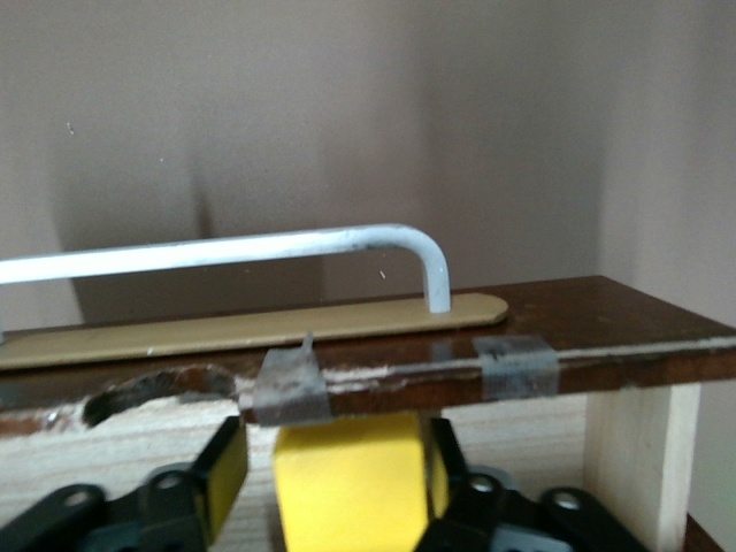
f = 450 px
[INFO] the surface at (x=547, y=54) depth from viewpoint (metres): 0.269
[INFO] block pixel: (x=347, y=476)
